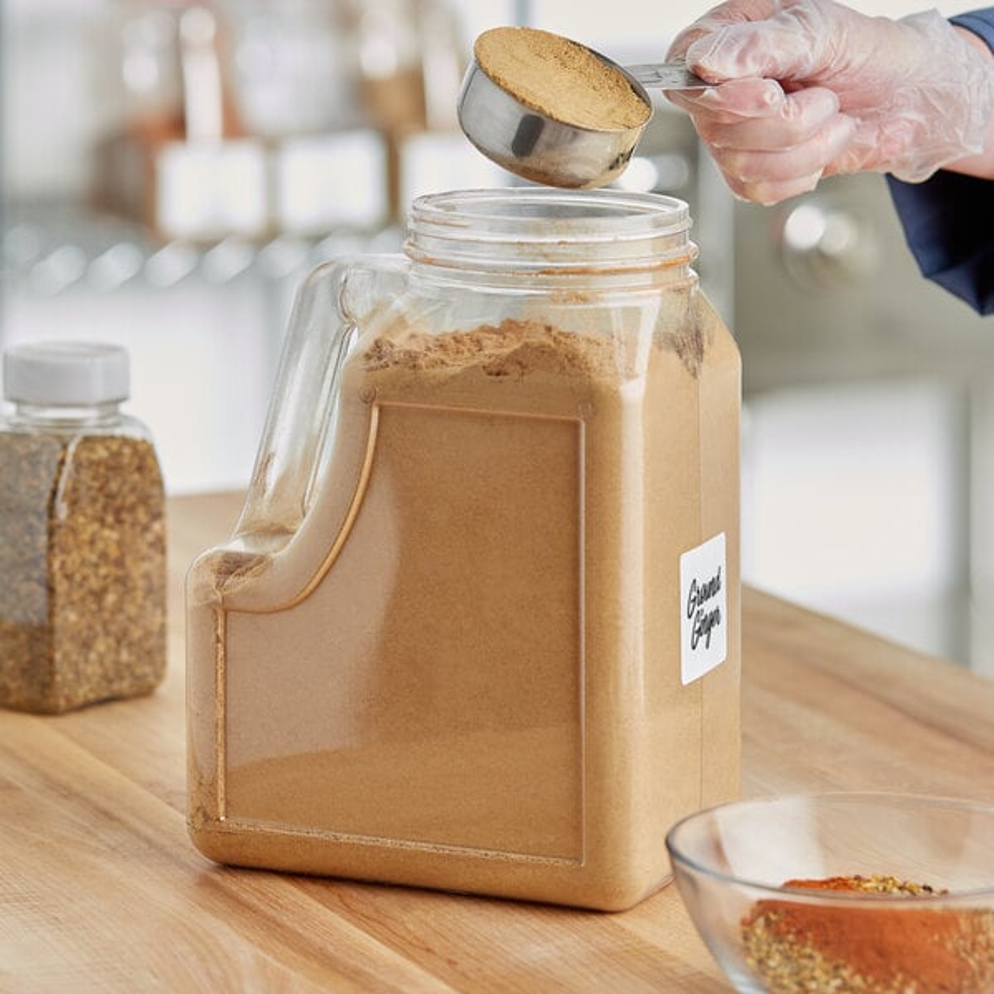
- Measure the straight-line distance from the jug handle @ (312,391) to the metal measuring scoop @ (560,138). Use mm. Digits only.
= 135
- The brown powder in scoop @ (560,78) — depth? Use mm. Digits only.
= 1092
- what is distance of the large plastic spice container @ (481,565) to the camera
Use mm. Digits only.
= 1061
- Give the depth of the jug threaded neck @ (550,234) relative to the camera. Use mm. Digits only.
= 1057
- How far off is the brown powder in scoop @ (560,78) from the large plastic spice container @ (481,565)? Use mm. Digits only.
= 180
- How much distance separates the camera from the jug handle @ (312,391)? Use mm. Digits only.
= 1117
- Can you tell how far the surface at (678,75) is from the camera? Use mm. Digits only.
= 1162
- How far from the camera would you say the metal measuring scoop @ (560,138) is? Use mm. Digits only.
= 1069
